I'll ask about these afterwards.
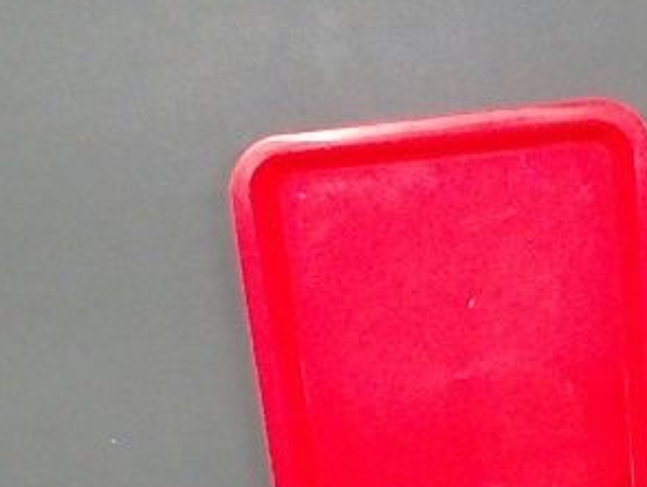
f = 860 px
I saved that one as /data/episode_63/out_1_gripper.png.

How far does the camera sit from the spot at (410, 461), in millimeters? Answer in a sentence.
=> The spot at (410, 461) appears at a camera distance of 576 millimeters.
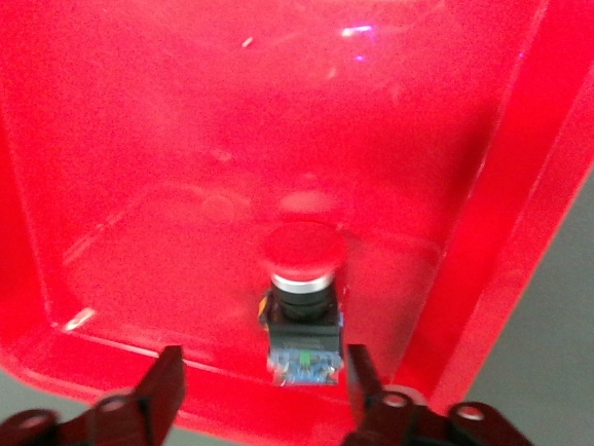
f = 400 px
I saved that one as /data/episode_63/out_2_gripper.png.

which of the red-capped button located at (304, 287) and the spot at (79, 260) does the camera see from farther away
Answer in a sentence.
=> Out of the red-capped button located at (304, 287) and the spot at (79, 260), the one further from the camera is the spot at (79, 260).
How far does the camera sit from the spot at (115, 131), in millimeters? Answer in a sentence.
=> The z-distance from the camera to the spot at (115, 131) is 183 millimeters.
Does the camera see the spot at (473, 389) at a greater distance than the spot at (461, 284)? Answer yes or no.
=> Yes
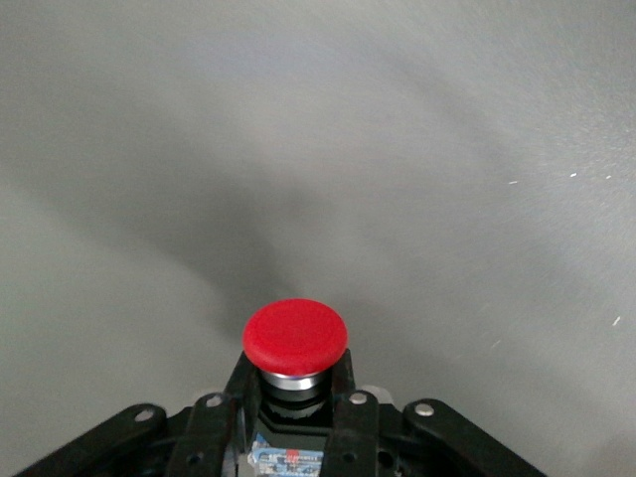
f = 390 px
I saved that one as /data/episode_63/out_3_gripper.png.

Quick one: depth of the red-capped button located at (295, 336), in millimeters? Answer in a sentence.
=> The depth of the red-capped button located at (295, 336) is 136 millimeters.
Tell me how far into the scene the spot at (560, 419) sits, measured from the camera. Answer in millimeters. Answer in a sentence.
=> Looking through the camera, the spot at (560, 419) is about 223 millimeters away.
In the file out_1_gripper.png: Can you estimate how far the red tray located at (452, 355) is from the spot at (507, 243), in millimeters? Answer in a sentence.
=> The spot at (507, 243) and the red tray located at (452, 355) sit about 83 millimeters from each other.
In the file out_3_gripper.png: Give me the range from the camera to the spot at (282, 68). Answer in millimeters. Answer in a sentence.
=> Looking through the camera, the spot at (282, 68) is about 166 millimeters away.
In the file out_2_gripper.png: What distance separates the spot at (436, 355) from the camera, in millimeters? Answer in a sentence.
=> The distance between the camera and the spot at (436, 355) comes out to 186 millimeters.
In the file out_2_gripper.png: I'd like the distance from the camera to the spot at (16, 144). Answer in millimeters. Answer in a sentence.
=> The scene depth at the spot at (16, 144) is 195 millimeters.
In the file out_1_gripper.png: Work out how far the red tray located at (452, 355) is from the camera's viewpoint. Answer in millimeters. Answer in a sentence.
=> Along the camera's viewing axis, the red tray located at (452, 355) is 562 millimeters out.
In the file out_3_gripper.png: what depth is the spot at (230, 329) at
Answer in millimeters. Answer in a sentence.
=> The camera sees the spot at (230, 329) at a depth of 230 millimeters.
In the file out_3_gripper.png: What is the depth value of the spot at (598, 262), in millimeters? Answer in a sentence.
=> The camera is separated from the spot at (598, 262) by 182 millimeters.
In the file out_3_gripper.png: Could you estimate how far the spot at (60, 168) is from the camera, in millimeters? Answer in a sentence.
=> From the lens, the spot at (60, 168) is about 201 millimeters away.
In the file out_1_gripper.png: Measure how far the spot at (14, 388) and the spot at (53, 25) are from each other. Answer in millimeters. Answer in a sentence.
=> The direct distance between the spot at (14, 388) and the spot at (53, 25) works out to 253 millimeters.
